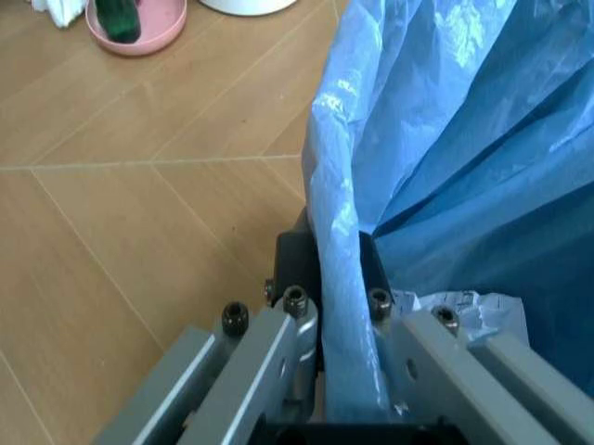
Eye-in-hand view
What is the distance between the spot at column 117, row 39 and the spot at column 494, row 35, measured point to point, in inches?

28.0

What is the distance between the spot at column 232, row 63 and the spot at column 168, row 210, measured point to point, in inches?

11.6

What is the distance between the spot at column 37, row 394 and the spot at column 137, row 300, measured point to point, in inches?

5.6

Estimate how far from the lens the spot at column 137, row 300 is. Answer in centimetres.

44.2

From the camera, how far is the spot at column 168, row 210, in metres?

0.502

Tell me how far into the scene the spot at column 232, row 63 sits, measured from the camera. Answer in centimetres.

64.8

